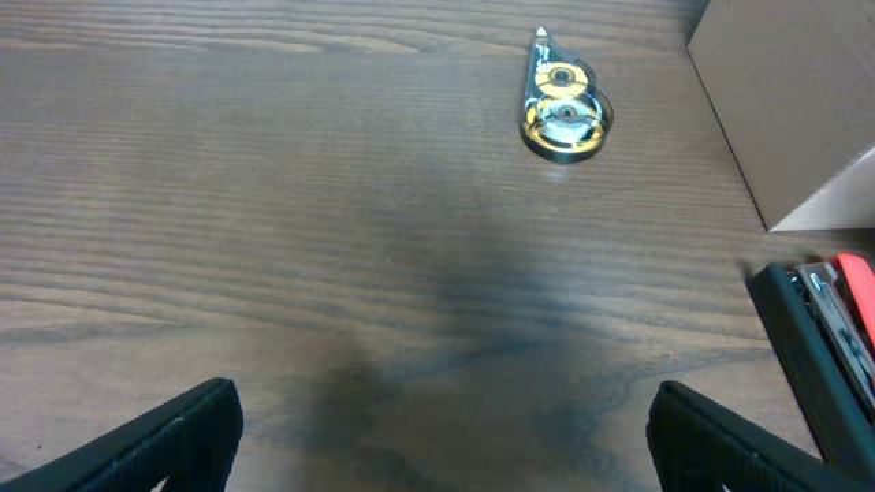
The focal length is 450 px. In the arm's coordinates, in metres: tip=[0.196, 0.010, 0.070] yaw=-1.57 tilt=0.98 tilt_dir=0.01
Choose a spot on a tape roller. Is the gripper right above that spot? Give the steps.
Tape roller: pixel (566, 118)
Spot straight below the gripper: (442, 445)
Gap right in the picture ≈ 0.063 m
Gap up in the picture ≈ 0.154 m
Picture right, in the arm's axes = (cos(yaw), sin(yaw)) = (cos(-1.57), sin(-1.57)) = (0.001, -1.000)
Picture up, in the arm's axes = (-sin(yaw), cos(yaw)) = (1.000, 0.001)
Move = gap right × picture right + gap up × picture up = 0.063 × (0.001, -1.000) + 0.154 × (1.000, 0.001) = (0.154, -0.063) m
Goal = tip + move = (0.196, 0.010) + (0.154, -0.063) = (0.350, -0.053) m
Distance to move = √(0.154² + (-0.063)²) = 0.166 m
Lined up (within 0.02 m)? 0.166 ≥ 0.02, so no
